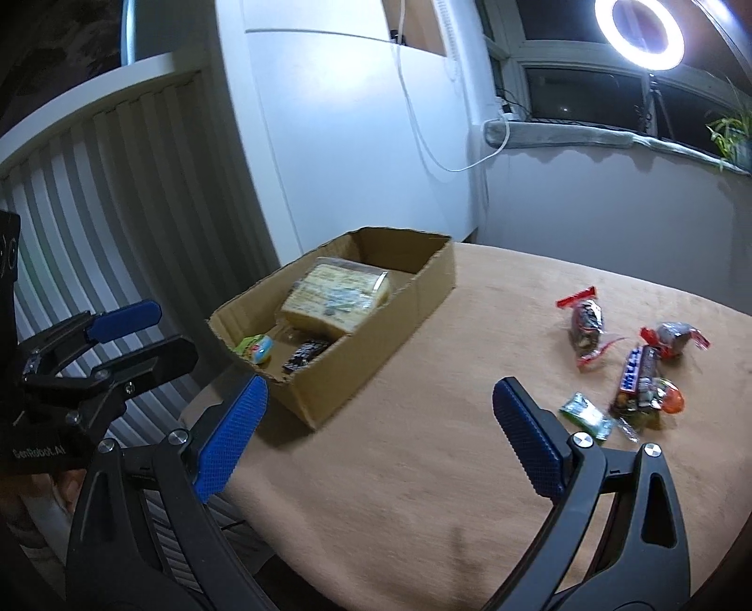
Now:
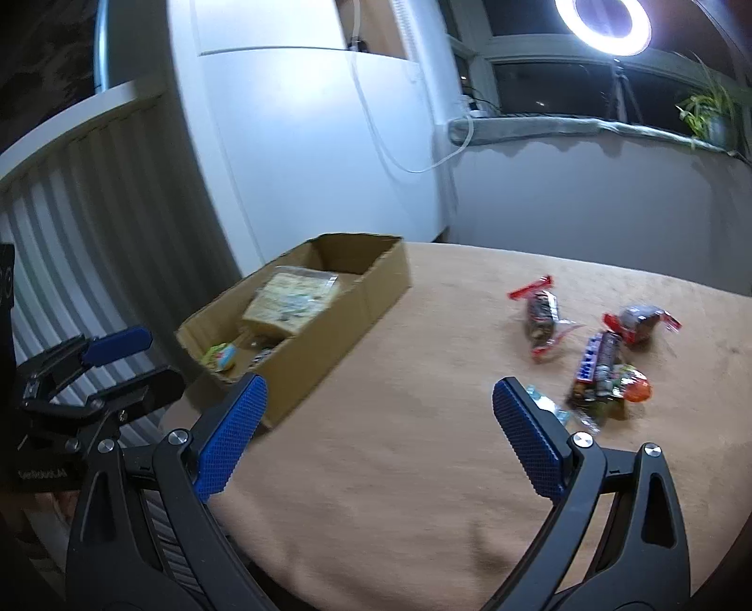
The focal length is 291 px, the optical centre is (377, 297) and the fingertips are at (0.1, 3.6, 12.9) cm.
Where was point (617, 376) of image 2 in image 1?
[655, 388]
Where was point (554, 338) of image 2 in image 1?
[599, 348]
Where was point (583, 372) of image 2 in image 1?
[625, 383]
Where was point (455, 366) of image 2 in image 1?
[506, 372]
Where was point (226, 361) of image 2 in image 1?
[262, 354]
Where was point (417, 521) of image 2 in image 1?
[473, 526]
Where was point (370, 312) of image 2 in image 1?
[419, 311]
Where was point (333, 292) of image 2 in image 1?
[384, 288]
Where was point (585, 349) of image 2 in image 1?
[627, 361]
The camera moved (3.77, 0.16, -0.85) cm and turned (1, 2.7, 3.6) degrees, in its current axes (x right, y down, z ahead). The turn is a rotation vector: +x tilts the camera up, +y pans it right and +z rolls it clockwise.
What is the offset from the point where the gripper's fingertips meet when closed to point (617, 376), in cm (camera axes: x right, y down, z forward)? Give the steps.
Match in image 1: (655, 388)
Lens distortion: too large to triangulate
Estimated depth ≈ 15.4 cm
Right of the camera ≈ 17.8 cm
Down from the camera ≈ 5.8 cm
Offset = (right, down, depth) − fingertips = (17.8, 5.8, 15.4) − (0.1, 3.6, 12.9) = (17.7, 2.2, 2.5) cm
Between the fingers? no
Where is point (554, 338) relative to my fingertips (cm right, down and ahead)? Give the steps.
Match in image 1: (599, 348)
Lens distortion: too large to triangulate
Estimated depth ≈ 22.3 cm
Right of the camera ≈ 15.7 cm
Down from the camera ≈ 3.6 cm
Offset = (right, down, depth) − fingertips = (15.7, 3.6, 22.3) − (0.1, 3.6, 12.9) = (15.6, 0.0, 9.4) cm
Between the fingers? no
